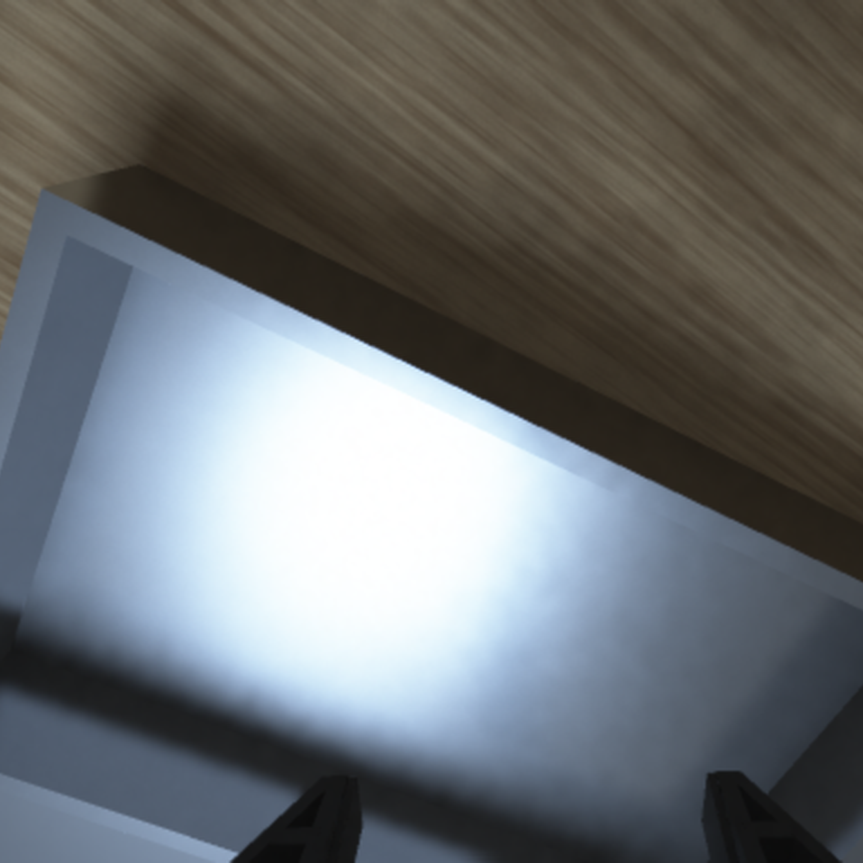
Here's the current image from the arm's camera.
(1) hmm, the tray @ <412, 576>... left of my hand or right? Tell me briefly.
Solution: Left.
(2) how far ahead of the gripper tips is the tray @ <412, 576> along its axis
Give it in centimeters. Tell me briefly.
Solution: Roughly 11.6 cm ahead of the tips.
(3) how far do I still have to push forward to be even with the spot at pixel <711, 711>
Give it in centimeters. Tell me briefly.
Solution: About 11.5 cm.
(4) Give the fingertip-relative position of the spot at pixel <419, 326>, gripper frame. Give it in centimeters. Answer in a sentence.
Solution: That's 2.9 cm left, 5.6 cm up and 10.0 cm forward.
